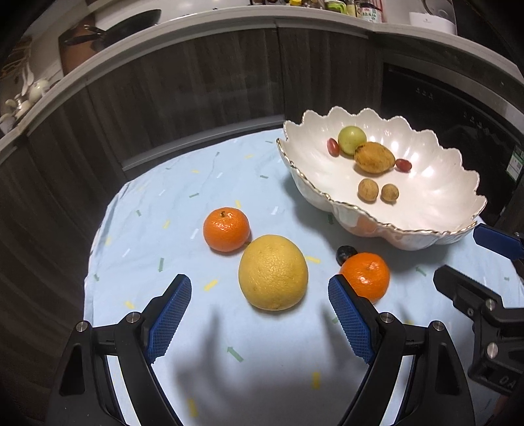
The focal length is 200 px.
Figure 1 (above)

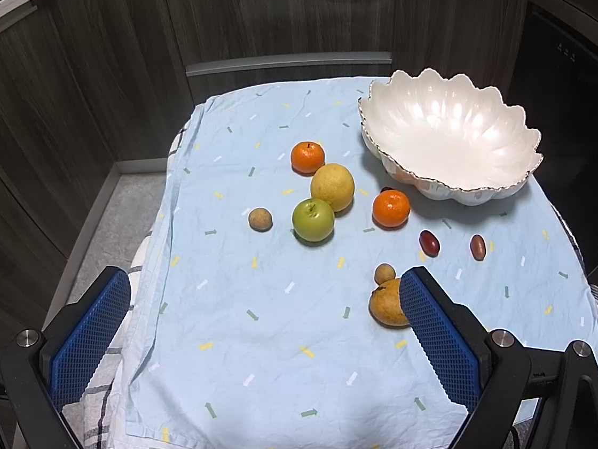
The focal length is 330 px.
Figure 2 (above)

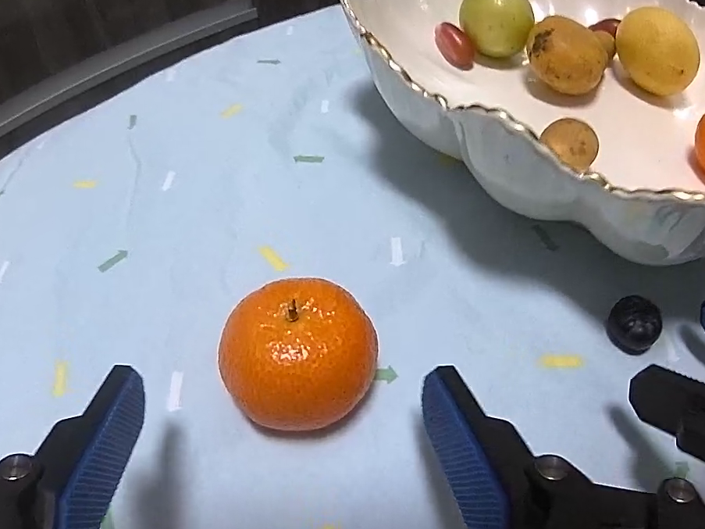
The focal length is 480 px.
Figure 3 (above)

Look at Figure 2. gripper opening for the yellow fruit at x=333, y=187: 6 cm.
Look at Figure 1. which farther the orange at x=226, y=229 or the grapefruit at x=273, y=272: The orange.
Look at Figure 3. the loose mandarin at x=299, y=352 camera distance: 12 cm.
